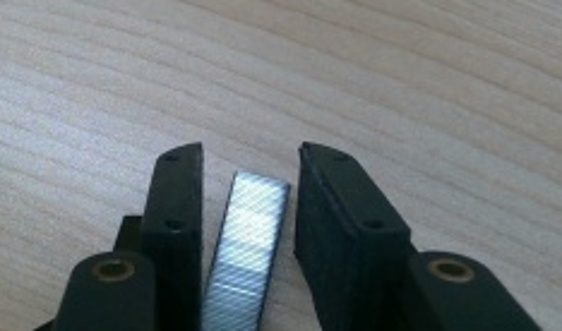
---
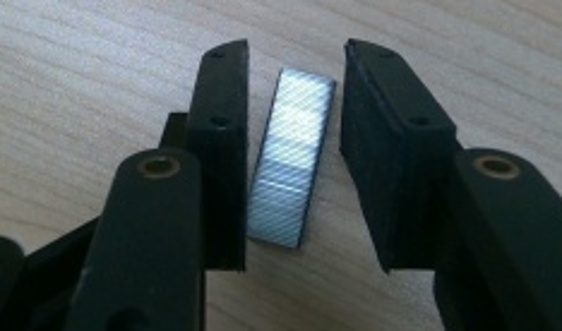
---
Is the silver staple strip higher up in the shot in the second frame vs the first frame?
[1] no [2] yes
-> [2]
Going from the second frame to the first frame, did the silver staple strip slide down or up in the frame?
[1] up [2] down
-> [2]
